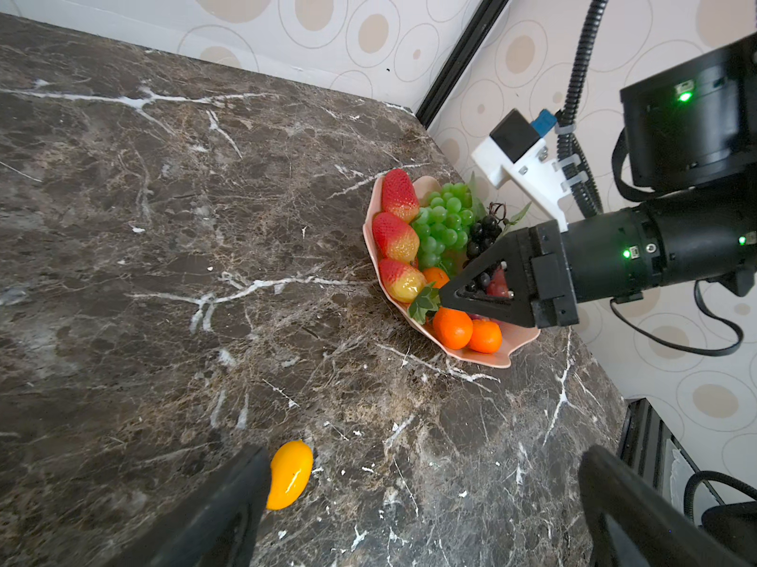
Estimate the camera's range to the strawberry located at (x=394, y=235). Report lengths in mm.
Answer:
Maybe 325 millimeters.
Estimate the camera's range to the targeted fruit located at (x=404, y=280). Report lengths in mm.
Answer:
Maybe 285 millimeters.
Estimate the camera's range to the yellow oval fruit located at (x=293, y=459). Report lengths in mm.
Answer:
Maybe 214 millimeters.
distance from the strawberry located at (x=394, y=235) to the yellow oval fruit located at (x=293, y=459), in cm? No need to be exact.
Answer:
It's about 20 centimeters.
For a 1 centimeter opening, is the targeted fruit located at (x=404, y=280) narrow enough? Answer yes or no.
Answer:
No
